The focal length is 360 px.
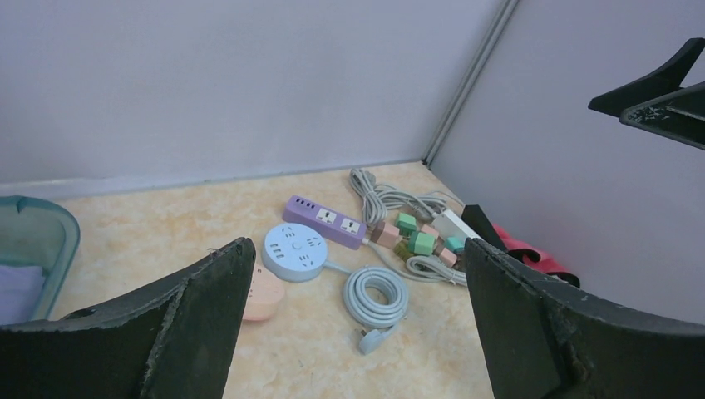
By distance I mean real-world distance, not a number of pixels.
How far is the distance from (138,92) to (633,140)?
3.012 feet

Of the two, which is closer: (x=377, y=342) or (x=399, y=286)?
(x=377, y=342)

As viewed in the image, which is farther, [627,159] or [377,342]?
[627,159]

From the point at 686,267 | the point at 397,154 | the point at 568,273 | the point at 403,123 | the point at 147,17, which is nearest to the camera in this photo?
the point at 147,17

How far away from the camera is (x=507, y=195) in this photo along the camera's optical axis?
95.1 cm

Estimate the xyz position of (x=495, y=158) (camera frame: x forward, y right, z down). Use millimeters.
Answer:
(961, 367, -110)

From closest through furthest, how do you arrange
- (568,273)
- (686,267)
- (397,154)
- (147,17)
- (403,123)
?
1. (147,17)
2. (686,267)
3. (568,273)
4. (403,123)
5. (397,154)

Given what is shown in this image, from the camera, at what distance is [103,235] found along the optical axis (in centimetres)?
53.6

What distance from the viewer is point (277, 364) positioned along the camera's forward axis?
0.47 meters

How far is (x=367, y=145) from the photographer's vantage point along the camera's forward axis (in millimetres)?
933

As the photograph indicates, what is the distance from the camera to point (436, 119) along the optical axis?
102.7cm

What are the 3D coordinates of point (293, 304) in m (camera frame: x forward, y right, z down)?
(0.554, -0.100, 0.162)

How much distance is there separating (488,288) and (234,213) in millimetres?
604

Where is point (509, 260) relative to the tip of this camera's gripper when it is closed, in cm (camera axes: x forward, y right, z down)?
(-3.3, 4.9, 0.1)

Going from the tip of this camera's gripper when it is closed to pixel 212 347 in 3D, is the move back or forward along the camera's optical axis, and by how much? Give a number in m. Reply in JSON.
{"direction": "back", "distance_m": 0.042}

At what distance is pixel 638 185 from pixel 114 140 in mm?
984

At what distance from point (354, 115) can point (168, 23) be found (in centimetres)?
42.6

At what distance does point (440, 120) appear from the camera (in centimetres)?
104.1

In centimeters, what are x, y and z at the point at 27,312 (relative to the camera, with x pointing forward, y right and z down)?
(37.5, -34.9, 12.0)

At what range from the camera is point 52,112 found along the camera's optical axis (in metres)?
0.51

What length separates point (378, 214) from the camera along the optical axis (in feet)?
2.40

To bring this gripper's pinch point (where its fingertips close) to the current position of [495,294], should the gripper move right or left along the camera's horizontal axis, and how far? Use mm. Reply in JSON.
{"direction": "right", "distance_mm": 44}

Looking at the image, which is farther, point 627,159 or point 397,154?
point 397,154

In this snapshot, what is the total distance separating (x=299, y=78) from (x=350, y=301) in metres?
0.43

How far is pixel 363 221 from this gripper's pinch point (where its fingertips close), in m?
0.61

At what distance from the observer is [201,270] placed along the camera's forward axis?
0.339 ft

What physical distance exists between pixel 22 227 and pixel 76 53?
0.780 ft
